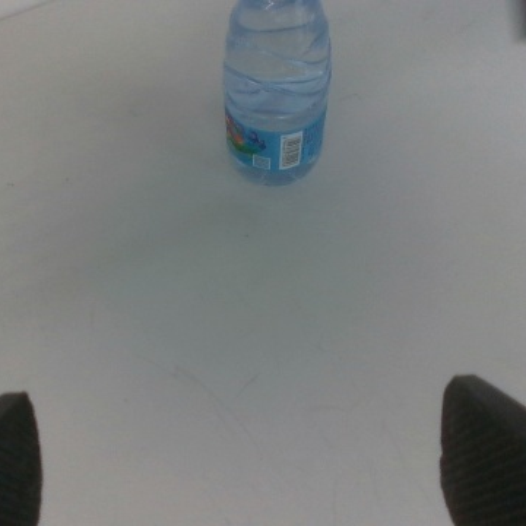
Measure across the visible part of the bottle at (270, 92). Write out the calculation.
Physical size: about 6.3 cm
Endpoints: (224, 92), (329, 92)
Size in the image = 329 - 224 = 105 px
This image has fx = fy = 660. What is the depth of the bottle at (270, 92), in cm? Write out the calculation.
Depth = focal length * physical size / size in the image = 660 * 6.3 / 105 = 39.6 cm
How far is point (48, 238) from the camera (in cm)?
44.5
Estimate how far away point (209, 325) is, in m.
0.40
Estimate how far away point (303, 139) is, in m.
0.41
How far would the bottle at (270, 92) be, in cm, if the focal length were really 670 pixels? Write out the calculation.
Depth = focal length * physical size / size in the image = 670 * 6.3 / 105 = 40.2 cm
